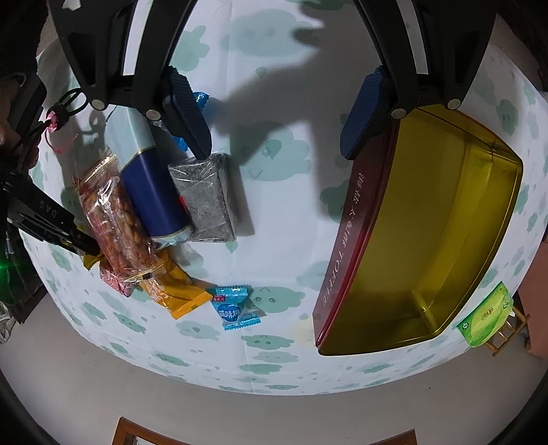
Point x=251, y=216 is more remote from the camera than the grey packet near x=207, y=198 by 3 cm.
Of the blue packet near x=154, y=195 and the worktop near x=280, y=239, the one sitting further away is the worktop.
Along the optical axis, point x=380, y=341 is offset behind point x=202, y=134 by 9 cm.
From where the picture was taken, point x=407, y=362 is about 31 cm away.
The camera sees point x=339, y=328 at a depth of 21 cm.
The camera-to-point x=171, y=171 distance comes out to 13 cm.
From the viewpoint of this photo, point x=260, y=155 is 15 cm away.
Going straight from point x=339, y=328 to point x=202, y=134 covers 23 cm.
